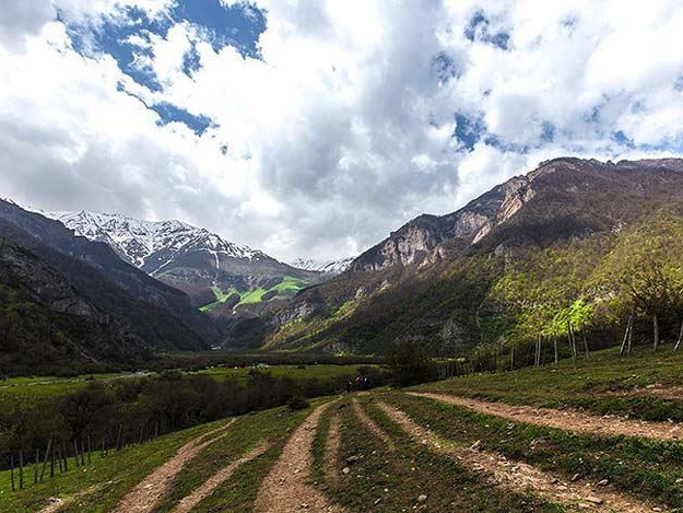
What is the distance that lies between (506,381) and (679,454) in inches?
1247

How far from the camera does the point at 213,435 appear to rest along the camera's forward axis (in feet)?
170

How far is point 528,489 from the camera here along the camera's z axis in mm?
12588

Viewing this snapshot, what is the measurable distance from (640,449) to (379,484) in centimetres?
1060

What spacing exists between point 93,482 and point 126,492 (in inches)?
431

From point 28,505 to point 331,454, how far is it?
81.0 feet

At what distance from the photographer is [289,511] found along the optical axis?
17627 mm

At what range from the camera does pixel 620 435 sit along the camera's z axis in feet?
48.6

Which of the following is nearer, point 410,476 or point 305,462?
point 410,476

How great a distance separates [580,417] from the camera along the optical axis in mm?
19320

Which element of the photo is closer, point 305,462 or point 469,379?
point 305,462

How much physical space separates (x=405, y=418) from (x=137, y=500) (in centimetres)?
1936

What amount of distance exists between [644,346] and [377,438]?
4431cm

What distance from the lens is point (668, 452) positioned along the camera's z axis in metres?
12.5

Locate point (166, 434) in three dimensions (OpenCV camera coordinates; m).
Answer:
(-35.11, 36.25, 81.23)

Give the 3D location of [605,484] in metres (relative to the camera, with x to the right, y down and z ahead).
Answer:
(8.51, 7.30, 11.85)

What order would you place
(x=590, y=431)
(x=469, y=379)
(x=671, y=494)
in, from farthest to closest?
1. (x=469, y=379)
2. (x=590, y=431)
3. (x=671, y=494)

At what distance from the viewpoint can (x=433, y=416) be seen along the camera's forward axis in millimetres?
28369

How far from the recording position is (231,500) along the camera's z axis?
20953 mm

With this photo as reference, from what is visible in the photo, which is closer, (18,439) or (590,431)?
(590,431)

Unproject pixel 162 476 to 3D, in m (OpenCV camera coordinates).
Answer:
(-14.13, 17.54, 31.90)

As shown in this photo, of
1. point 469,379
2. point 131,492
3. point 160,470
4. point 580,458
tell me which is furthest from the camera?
point 469,379

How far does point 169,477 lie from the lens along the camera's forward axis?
30764 millimetres
